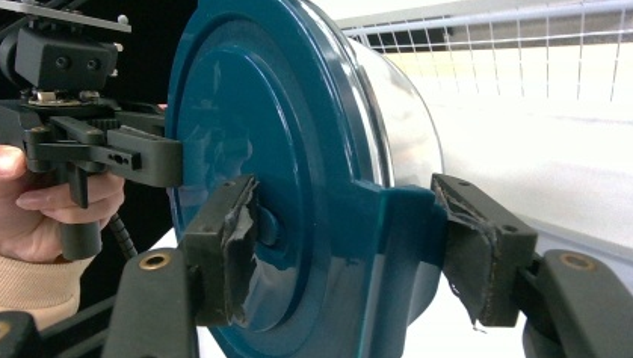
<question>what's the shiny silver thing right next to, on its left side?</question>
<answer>a dark teal lid</answer>
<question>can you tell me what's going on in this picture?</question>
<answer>two black grippers, one of them held by a person's hand, are at a shiny metal container with a dark teal lid, with a white wire rack behind it.</answer>
<question>Estimate the camera's range to pixel (370, 296). Use cm. Just the number.</question>
<answer>6.5</answer>
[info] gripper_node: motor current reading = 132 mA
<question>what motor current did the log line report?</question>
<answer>132 mA</answer>
<question>Could you estimate how far the dark blue lid at (260, 127) is from the camera? Use cm. Just the number.</question>
<answer>9.7</answer>
